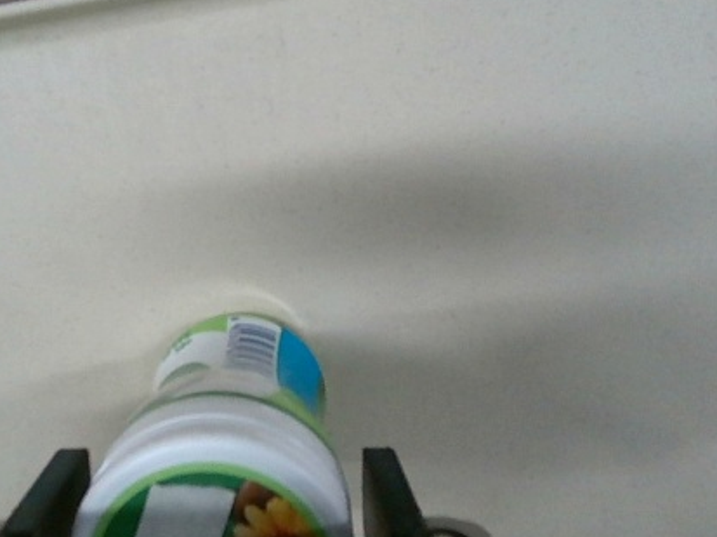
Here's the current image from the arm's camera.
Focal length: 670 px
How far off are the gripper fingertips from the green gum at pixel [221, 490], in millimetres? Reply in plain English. The distance separating the green gum at pixel [221, 490] from the fingertips is 37 millimetres.
